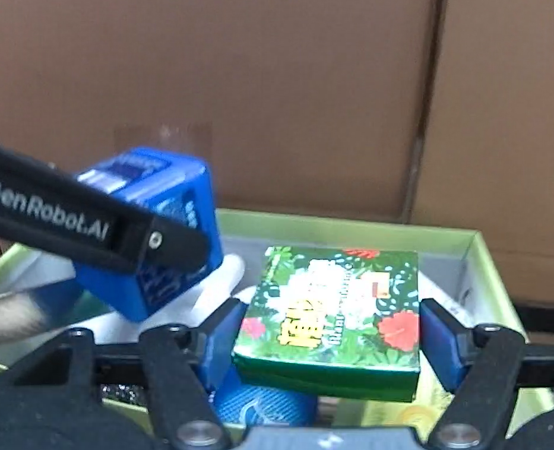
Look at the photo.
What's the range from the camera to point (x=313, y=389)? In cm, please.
11.3 cm
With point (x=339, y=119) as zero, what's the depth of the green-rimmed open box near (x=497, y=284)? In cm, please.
-4.4 cm
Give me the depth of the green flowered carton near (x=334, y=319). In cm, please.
12.0 cm
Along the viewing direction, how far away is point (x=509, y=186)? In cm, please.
25.0 cm
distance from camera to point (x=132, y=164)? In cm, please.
18.3 cm
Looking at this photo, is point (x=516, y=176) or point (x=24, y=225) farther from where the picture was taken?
Point (x=516, y=176)
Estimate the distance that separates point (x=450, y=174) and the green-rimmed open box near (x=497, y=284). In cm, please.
7.7 cm
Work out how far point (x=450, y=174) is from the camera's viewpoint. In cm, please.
25.3 cm
